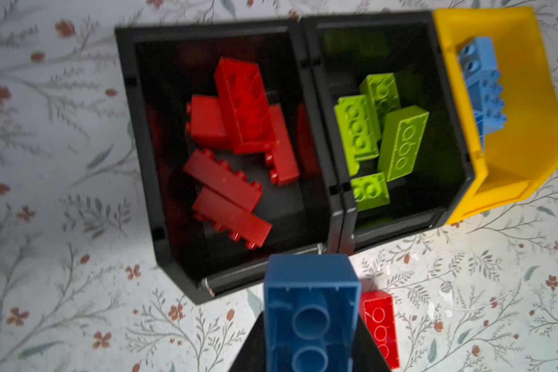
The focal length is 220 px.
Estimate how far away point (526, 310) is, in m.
0.28
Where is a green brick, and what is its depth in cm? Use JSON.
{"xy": [405, 121], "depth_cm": 19.6}
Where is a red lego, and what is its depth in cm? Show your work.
Position in the image: (211, 172)
Opposite edges: (190, 157), (258, 200)
Apparent span = sqrt((258 - 190)**2 + (200 - 157)**2) = 80 px
True span ~ 6.3 cm
Distance = focal length * true span / apparent span = 220 * 6.3 / 80 = 17.3 cm
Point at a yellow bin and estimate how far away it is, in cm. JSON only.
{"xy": [528, 149], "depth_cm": 22.9}
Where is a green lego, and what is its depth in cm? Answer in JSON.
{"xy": [378, 87], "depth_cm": 23.7}
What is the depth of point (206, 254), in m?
0.20
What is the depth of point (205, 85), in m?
0.20
